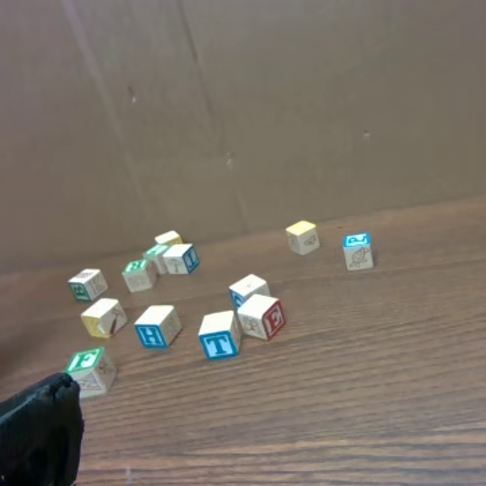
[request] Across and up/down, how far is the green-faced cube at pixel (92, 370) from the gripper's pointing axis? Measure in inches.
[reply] 7.6 left, 7.5 down
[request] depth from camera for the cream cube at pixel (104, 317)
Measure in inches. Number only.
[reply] 18.5
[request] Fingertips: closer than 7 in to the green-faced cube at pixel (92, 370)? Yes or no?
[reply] No
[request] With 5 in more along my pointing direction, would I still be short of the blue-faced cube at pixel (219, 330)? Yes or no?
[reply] Yes
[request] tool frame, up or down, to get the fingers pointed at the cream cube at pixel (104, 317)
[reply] down
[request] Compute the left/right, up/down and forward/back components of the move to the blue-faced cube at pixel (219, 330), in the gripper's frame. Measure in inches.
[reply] 3.3 left, 6.5 down, 10.0 forward
